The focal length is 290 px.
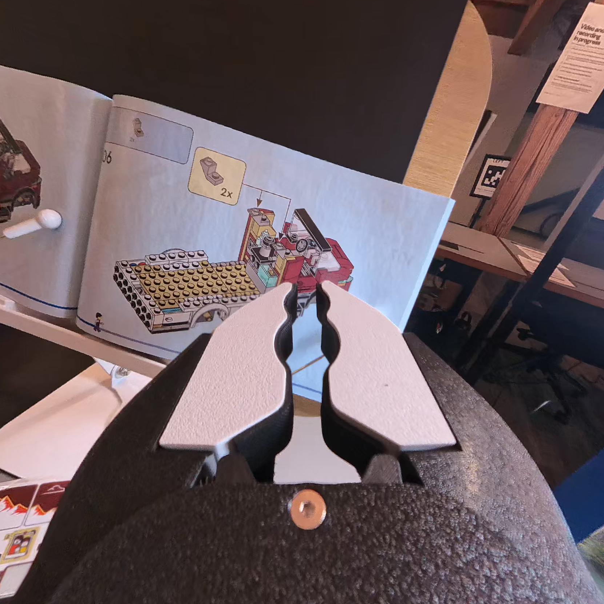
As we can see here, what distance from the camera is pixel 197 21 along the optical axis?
0.146m

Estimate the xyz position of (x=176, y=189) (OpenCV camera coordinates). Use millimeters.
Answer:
(-64, -57, 151)

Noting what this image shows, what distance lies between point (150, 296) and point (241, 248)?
0.057 meters

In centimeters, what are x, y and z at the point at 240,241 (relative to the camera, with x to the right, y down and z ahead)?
(-3.3, -3.2, 15.5)

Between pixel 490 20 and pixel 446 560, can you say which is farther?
pixel 490 20

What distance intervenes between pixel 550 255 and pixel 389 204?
117.5 centimetres

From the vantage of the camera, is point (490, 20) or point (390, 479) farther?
point (490, 20)

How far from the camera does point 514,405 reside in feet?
5.289

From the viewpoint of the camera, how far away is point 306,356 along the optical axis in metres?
0.165

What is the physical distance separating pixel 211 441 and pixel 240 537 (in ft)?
0.071

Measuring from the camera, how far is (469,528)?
0.046m

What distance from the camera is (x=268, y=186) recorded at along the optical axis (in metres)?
0.150

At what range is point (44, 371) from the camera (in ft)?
1.090

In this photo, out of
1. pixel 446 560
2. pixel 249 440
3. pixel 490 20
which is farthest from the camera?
pixel 490 20

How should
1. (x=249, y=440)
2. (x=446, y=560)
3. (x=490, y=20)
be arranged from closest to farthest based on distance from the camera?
1. (x=446, y=560)
2. (x=249, y=440)
3. (x=490, y=20)

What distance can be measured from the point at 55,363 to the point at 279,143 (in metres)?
0.369

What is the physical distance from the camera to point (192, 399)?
74mm

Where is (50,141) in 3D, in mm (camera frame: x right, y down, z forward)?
(-136, -87, 162)

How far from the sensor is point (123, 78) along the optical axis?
15.6cm

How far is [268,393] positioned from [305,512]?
0.028 meters

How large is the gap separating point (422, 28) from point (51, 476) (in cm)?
39.3

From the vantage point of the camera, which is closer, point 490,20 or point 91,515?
point 91,515

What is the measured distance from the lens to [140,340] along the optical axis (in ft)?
0.546
